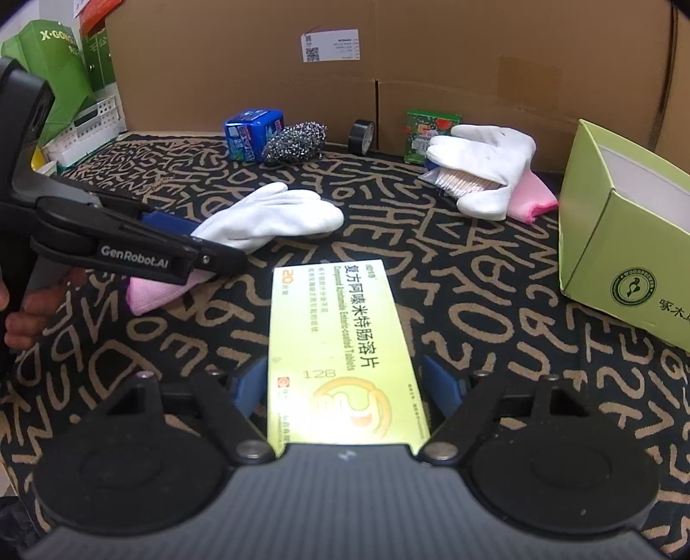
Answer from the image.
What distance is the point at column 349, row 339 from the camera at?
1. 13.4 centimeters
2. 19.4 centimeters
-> 1.
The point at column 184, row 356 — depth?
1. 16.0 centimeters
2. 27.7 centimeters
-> 1.
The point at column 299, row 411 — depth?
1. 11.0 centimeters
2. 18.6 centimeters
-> 1.
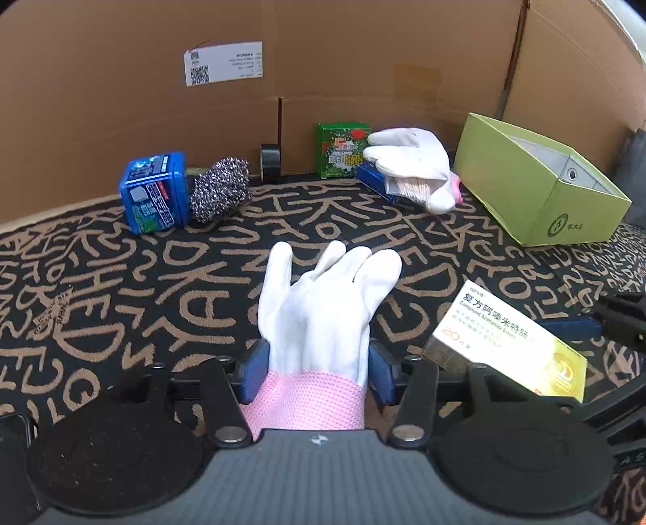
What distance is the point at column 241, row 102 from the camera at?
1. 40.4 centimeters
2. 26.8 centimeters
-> 2.
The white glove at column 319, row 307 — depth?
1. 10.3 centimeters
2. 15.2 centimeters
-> 2.
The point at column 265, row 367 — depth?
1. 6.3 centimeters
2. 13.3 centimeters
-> 2.
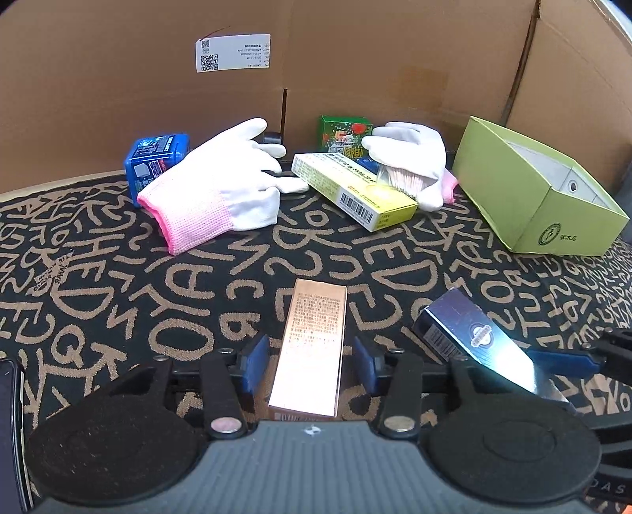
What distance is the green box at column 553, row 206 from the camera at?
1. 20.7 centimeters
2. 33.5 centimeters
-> 1.
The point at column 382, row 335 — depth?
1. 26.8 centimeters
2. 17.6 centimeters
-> 2.
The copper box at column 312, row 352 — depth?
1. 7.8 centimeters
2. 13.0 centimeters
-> 2.
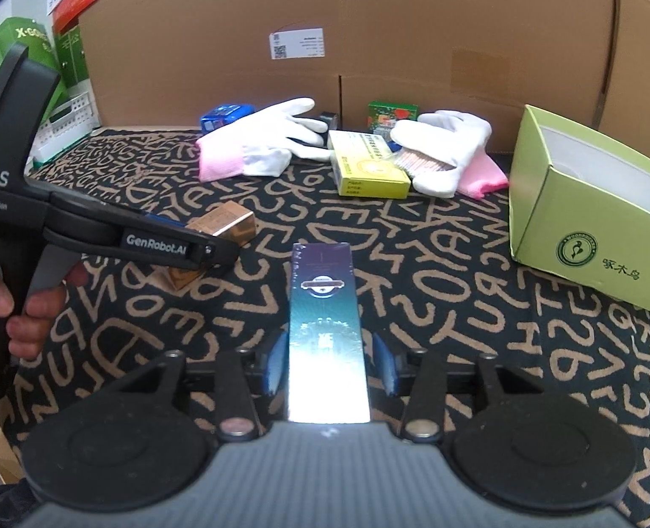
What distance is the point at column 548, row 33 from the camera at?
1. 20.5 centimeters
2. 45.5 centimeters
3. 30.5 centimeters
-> 1.
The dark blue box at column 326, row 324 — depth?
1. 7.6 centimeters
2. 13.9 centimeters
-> 2.
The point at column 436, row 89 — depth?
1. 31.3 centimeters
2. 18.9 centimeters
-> 1.
